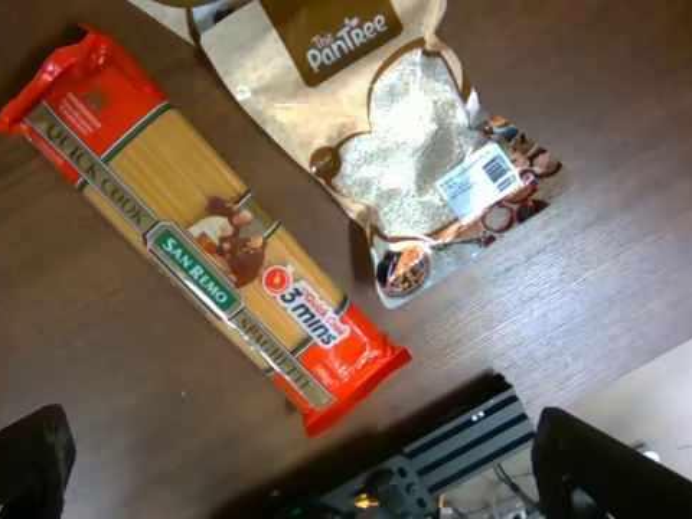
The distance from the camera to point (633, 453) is 3.0 in.
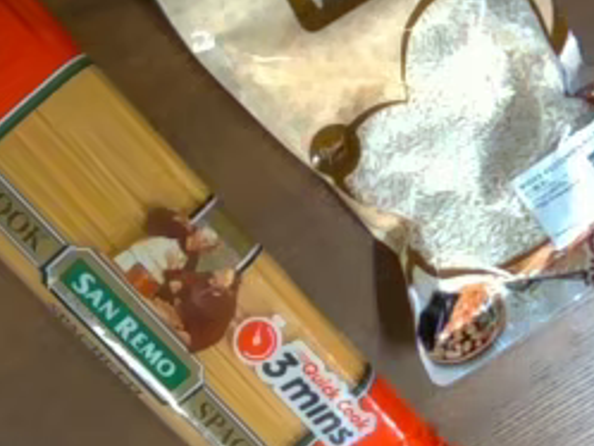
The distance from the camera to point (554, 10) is 13.4 in.
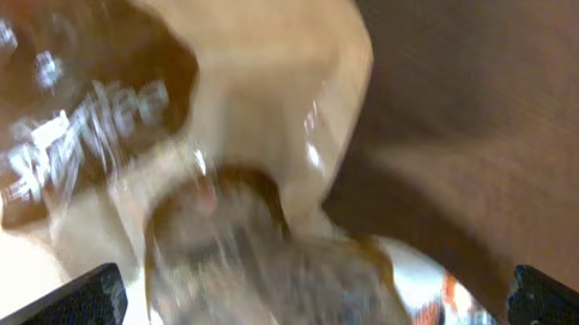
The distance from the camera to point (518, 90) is 5.9 in.
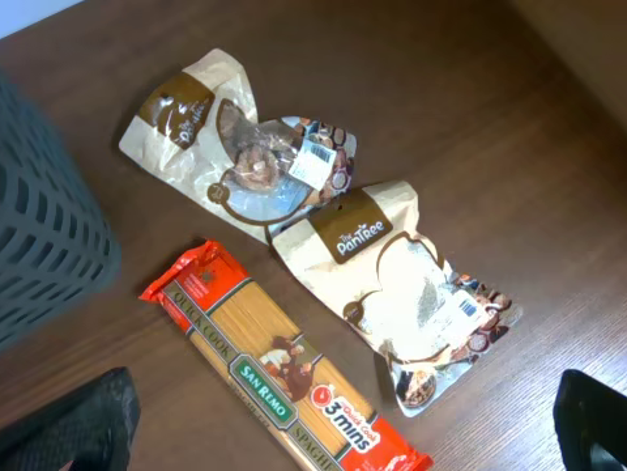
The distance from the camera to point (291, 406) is 15.5 in.
